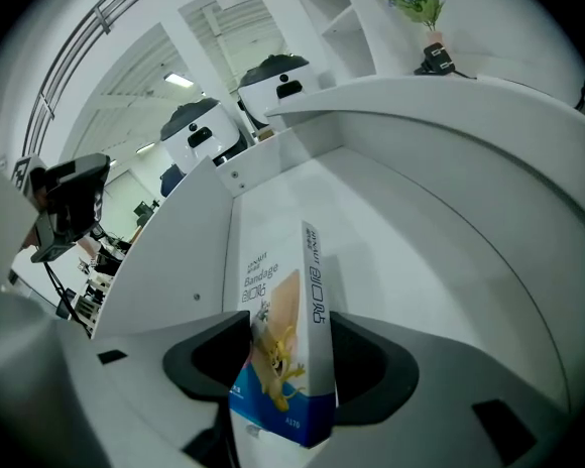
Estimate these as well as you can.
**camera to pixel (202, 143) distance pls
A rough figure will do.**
84 cm

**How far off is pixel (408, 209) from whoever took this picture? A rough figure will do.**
15 cm

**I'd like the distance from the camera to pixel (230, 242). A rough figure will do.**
23 cm

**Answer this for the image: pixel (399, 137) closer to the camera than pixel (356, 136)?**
Yes

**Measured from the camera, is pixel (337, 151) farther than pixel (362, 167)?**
Yes

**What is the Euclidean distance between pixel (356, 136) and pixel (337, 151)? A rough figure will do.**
6 cm

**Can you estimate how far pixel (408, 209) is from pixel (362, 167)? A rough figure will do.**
12 cm

